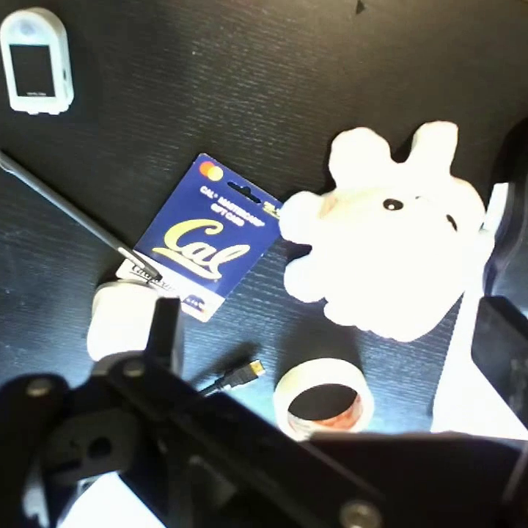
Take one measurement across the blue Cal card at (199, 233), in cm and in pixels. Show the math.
True span ≈ 9.1 cm
Edges: (162, 207), (249, 269)
Apparent span = √((249 - 162)² + (269 - 207)²) = 107 px
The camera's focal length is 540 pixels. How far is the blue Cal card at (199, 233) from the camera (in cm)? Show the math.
Distance from the camera = focal length × true span / apparent span = 540 × 9.1 / 107 = 45.9 cm
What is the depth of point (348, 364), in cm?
52.7
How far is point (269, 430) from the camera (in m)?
0.090
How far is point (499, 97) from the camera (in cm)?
39.9
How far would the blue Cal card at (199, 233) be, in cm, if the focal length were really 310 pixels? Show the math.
Distance from the camera = focal length × true span / apparent span = 310 × 9.1 / 107 = 26.4 cm
